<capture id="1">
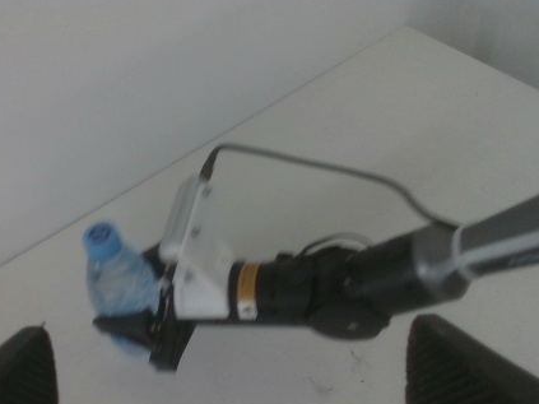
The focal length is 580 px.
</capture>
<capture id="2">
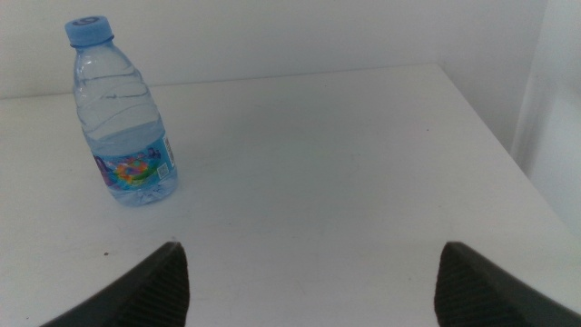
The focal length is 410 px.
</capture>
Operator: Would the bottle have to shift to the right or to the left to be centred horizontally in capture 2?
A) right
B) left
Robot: A)
